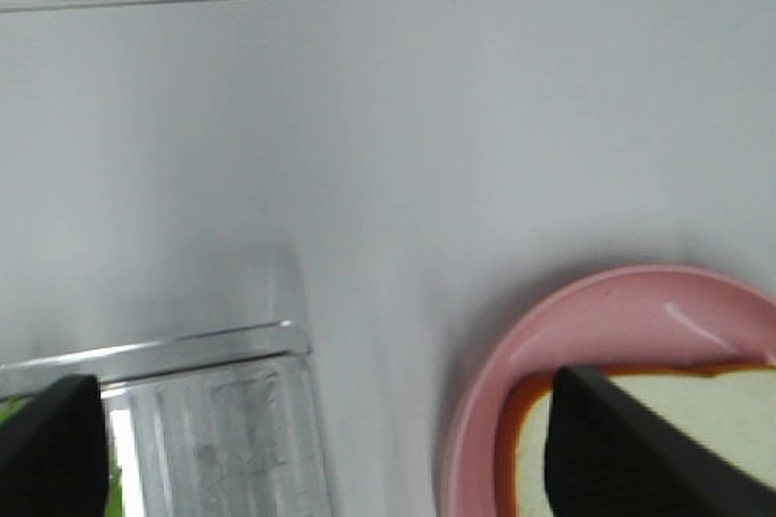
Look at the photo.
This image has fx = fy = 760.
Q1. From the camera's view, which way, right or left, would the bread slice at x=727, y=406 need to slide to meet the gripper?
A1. left

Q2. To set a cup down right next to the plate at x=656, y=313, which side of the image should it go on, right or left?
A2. right

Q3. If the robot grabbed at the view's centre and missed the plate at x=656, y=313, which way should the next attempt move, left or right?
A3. right

